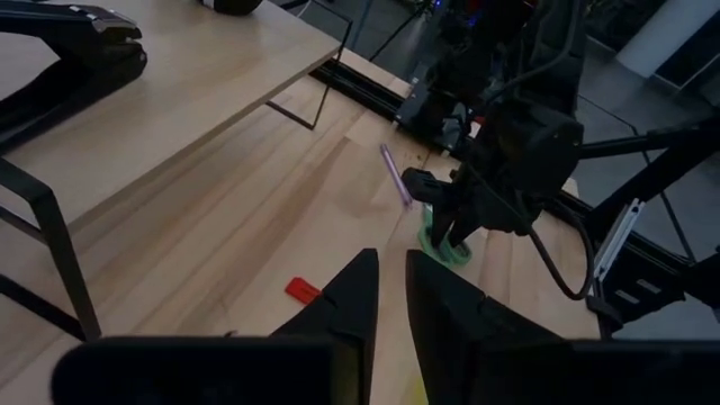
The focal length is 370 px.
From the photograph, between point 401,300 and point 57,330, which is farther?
point 401,300

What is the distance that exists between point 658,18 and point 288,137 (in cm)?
571.8

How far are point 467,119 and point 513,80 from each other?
0.342 metres

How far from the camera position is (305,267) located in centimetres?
41.8

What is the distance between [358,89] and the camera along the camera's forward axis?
2.346 ft

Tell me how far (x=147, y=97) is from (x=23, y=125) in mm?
85

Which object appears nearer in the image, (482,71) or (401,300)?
(401,300)

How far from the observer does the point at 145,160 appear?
0.248 metres

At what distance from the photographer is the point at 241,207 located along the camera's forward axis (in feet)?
1.438

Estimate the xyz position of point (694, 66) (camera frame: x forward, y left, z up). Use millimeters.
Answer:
(4505, -4150, 1740)

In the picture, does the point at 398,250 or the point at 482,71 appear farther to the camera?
the point at 482,71

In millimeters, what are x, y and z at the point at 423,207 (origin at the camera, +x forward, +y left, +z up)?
(569, -95, -2)

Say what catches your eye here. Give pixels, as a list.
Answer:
- pink-purple pencil (394, 177)

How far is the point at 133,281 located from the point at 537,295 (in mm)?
517

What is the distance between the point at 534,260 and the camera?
59.1 cm

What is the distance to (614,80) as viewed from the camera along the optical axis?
4695 mm

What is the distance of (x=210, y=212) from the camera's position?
16.37 inches

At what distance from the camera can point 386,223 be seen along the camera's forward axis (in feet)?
1.697
